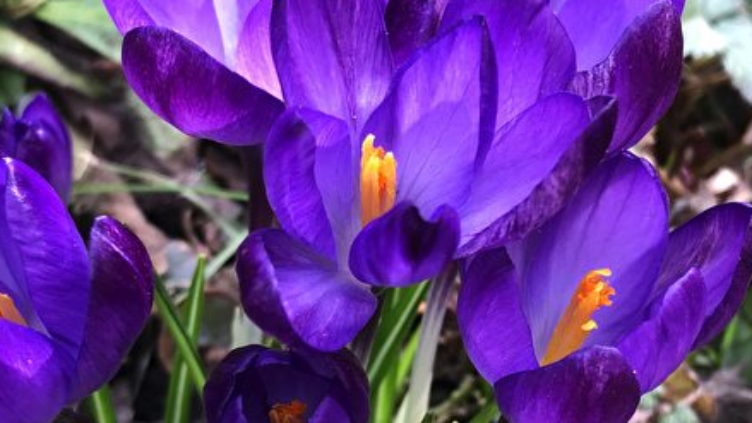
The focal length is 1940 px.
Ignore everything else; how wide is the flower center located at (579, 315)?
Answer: 0.004 m.
